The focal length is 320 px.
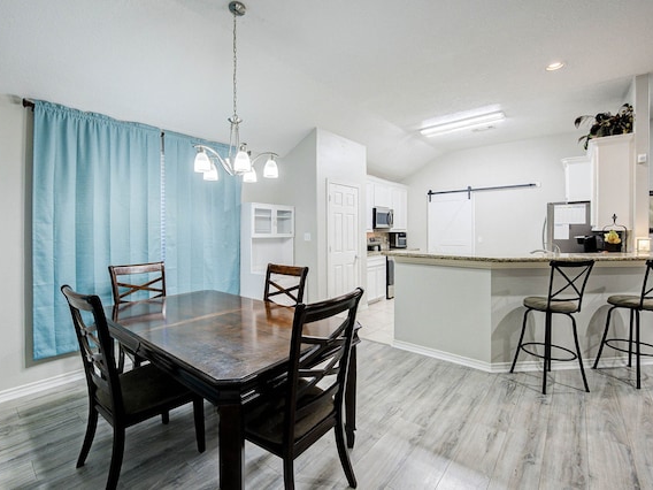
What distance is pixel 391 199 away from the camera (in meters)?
6.47

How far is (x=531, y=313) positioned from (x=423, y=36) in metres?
2.63

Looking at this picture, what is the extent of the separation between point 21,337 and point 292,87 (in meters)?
3.39

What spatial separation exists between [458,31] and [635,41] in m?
1.58

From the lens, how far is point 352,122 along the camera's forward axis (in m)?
4.44

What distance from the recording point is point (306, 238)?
14.6 ft

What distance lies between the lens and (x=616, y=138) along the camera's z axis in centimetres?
348

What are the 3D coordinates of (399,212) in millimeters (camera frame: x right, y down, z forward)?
(1525, -692, 6789)

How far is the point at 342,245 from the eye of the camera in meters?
4.78

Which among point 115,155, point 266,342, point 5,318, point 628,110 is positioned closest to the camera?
point 266,342

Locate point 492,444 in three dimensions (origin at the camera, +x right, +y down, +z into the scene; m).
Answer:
(1.02, 1.23, 2.00)

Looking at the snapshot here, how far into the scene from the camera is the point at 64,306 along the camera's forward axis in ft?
8.71

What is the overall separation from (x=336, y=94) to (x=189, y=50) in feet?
5.60

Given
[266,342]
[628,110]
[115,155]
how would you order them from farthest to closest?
1. [628,110]
2. [115,155]
3. [266,342]

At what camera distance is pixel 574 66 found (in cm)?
321

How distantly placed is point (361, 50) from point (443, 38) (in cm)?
68

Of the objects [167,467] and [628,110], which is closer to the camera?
[167,467]

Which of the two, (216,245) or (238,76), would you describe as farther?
(216,245)

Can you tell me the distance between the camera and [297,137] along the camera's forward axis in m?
4.35

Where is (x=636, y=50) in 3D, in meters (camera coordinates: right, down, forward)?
(2.75, -1.73, 2.95)

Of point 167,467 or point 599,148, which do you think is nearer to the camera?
point 167,467

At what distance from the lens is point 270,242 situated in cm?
463

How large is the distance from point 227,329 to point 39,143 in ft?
7.71
